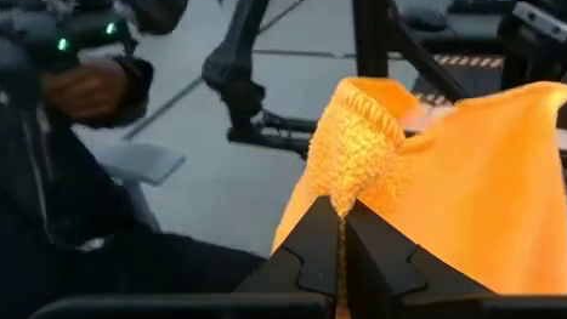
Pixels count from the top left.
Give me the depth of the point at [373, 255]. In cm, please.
7.2
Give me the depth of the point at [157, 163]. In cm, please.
79.6
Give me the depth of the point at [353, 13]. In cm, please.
46.2
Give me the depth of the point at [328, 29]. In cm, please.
296.2
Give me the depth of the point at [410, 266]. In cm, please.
6.7
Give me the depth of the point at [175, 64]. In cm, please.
305.8
